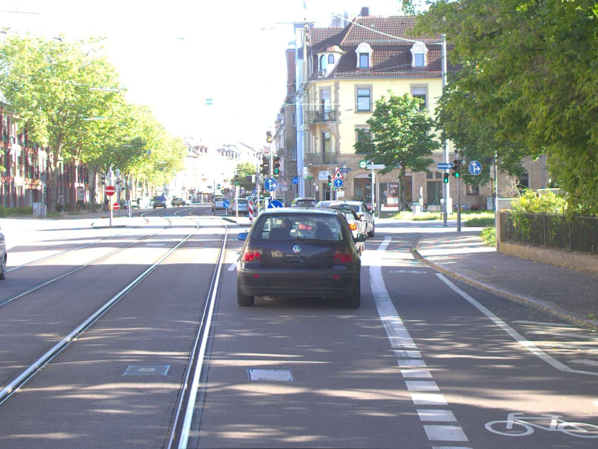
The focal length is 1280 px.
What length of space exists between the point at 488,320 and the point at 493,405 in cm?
646

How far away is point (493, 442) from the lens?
8268 mm

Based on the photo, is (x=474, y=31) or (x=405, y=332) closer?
(x=405, y=332)

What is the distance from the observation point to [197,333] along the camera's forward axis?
14379mm

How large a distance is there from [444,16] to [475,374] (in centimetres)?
1126

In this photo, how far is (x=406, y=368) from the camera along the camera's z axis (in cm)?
1172

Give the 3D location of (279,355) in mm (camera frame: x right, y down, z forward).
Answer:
(-195, 1262, 12444)

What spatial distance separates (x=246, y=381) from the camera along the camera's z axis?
1065 cm

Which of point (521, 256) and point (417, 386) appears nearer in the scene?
point (417, 386)

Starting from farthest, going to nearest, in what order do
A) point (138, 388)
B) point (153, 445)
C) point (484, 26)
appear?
point (484, 26), point (138, 388), point (153, 445)

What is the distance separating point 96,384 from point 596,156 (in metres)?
16.0

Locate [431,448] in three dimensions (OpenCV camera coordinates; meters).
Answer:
(0.82, 1.38, 7.99)

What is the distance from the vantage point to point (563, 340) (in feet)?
46.1

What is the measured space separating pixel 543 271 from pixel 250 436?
1733cm

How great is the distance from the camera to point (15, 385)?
10.6m

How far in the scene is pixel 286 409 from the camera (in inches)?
368

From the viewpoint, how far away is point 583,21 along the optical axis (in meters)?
15.1

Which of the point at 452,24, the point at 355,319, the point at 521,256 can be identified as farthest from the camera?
the point at 521,256

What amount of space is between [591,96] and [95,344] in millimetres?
13087

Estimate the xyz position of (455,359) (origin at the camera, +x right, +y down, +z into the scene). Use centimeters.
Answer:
(150, 129, 1231)

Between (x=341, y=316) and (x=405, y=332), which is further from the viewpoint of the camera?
(x=341, y=316)

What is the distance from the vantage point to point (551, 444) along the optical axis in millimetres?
8193

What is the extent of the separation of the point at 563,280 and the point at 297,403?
13.8 m
